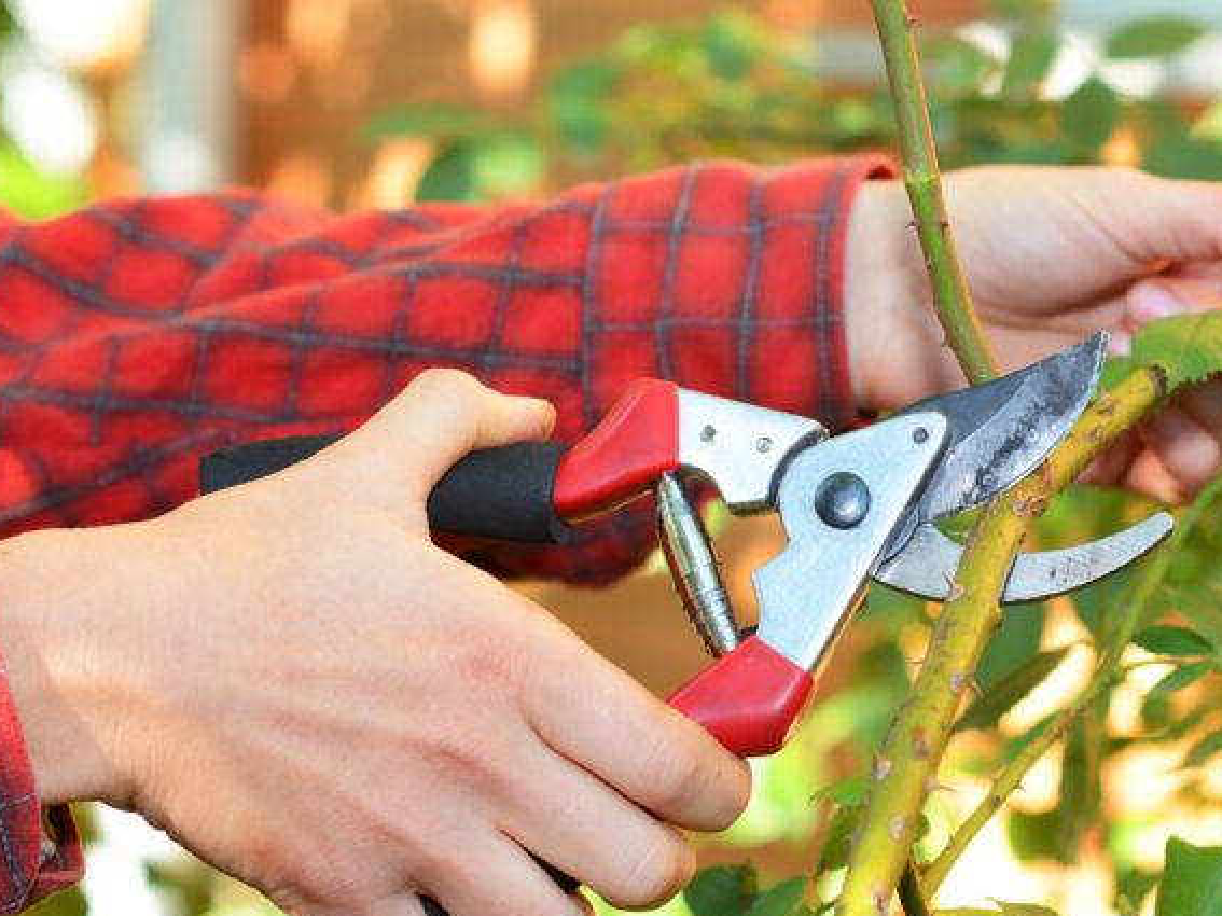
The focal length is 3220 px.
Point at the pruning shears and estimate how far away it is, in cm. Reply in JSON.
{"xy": [815, 507], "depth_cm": 65.8}
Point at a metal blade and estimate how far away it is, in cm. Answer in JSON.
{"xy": [1026, 567], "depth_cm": 65.7}
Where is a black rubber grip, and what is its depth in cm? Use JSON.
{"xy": [453, 501], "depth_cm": 64.3}
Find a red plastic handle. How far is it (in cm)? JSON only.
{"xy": [718, 708], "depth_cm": 63.6}
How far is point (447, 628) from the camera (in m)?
0.605
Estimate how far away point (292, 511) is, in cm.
60.9
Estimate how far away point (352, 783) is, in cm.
61.1
